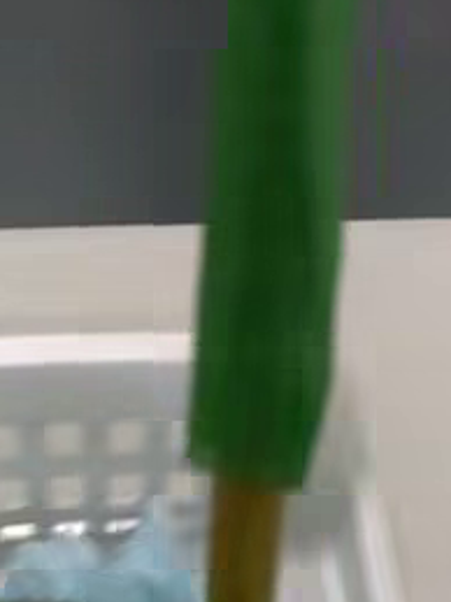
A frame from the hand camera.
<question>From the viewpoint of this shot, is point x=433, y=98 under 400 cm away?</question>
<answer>Yes.</answer>
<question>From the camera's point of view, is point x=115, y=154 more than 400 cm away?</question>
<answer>No.</answer>
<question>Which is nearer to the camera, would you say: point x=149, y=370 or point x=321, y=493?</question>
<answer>point x=149, y=370</answer>
